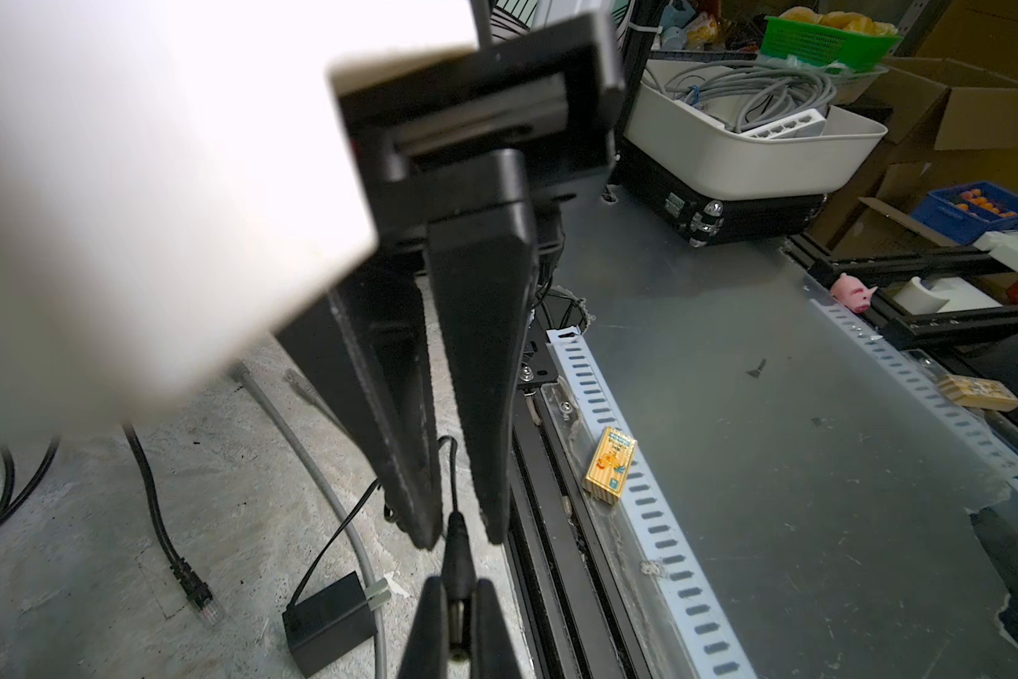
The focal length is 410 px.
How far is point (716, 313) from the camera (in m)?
0.510
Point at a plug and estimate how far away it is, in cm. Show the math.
Location: (328, 624)
Edge pixels: (322, 589), (355, 647)
Apparent size = sqrt((355 - 322)^2 + (647 - 589)^2) = 67 px
Physical size: about 4.2 cm
Depth = focal length * physical size / apparent size = 410 * 4.2 / 67 = 25.7 cm
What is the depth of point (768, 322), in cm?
50.8
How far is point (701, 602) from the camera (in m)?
0.299
